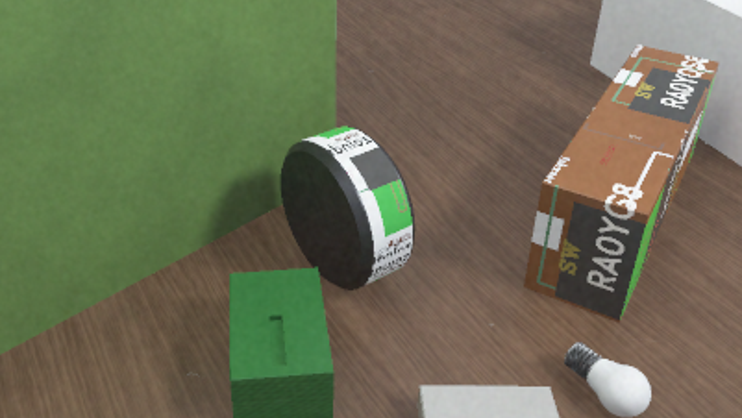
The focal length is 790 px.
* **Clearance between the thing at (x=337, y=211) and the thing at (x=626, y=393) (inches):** 3.5
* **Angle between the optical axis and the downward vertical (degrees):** 53
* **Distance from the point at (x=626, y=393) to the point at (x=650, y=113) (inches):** 6.9
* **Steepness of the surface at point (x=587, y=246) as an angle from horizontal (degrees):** 90
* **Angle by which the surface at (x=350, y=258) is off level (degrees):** 90
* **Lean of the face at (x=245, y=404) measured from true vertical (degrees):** 0
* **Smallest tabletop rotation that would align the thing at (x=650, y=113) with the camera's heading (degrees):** 28
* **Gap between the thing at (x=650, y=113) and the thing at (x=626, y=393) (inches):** 1.5
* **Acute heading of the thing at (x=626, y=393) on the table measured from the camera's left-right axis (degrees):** 50
